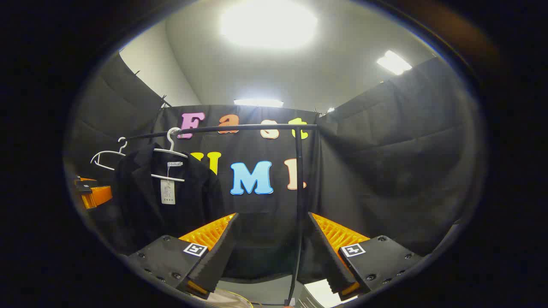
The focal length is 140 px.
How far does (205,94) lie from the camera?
237.3 cm

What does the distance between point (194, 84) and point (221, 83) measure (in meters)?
0.598

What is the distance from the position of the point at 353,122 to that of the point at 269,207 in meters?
0.990

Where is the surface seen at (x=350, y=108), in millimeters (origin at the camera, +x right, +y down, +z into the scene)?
(610, -451, 928)

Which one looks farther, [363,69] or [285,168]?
[363,69]

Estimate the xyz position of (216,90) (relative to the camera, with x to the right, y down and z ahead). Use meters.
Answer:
(-1.207, -1.559, 2.294)

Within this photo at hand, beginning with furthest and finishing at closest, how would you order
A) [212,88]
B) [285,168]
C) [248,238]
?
1. [212,88]
2. [285,168]
3. [248,238]

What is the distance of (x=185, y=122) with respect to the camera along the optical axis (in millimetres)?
1150

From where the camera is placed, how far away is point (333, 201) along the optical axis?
875 mm

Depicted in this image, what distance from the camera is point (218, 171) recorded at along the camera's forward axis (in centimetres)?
105.4

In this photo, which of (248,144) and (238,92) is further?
(238,92)

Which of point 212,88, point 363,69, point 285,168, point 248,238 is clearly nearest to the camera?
point 248,238

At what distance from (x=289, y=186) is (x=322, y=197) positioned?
286mm

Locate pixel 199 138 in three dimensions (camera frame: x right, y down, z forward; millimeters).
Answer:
(-714, -201, 1132)

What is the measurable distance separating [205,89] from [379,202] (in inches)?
125.90

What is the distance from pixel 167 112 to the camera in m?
1.118

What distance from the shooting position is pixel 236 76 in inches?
79.12

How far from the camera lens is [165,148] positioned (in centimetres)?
97.4

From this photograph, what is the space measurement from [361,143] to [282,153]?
2.152 feet

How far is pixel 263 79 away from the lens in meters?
2.139

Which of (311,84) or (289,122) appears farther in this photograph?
(311,84)

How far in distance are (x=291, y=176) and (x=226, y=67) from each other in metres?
2.241

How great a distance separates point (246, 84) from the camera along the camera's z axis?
224.3 cm
